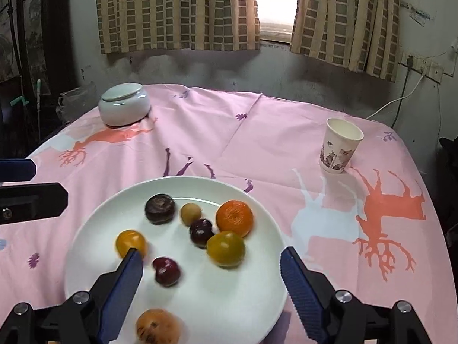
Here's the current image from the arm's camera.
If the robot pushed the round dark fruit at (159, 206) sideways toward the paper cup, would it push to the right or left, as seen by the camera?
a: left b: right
b: right
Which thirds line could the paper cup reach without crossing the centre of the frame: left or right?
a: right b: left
a: right
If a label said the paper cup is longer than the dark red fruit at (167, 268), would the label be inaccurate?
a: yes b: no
b: no
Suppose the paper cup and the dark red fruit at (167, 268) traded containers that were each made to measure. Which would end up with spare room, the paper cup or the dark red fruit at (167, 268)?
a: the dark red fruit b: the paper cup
a: the dark red fruit
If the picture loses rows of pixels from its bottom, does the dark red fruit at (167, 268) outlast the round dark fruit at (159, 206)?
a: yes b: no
b: no
